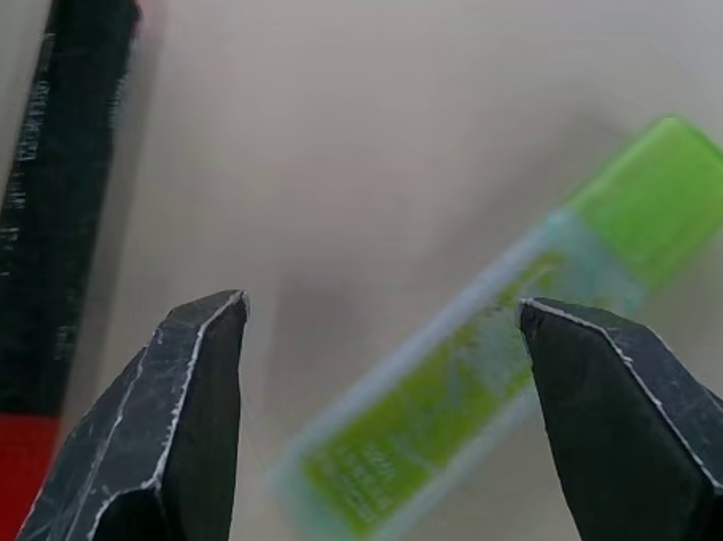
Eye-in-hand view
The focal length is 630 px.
The z-distance from the camera to point x=644, y=347 is 7.7 centimetres.
The z-distance from the camera to the highlighter at x=511, y=334 is 11.8 centimetres.
The z-distance from the camera to point x=637, y=151 is 12.7 centimetres.
The z-distance from the camera to point x=203, y=342 is 7.7 centimetres.
The z-distance from the camera to point x=652, y=255 is 12.3 centimetres.
